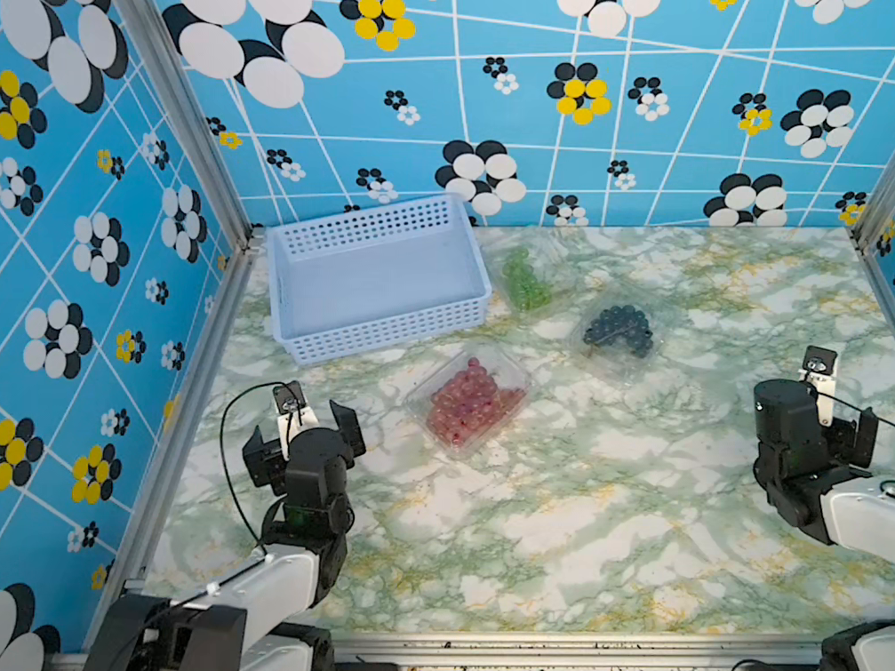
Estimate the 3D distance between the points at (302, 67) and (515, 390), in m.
0.598
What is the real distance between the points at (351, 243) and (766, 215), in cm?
77.6
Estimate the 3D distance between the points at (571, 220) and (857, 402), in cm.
57.8
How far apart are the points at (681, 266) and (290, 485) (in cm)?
77.9
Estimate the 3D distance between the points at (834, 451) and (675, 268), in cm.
45.6
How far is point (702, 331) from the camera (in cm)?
108.8
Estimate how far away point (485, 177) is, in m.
1.184
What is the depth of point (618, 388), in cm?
100.9
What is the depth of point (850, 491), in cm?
63.5
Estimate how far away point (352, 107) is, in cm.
107.0
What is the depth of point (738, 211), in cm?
124.3
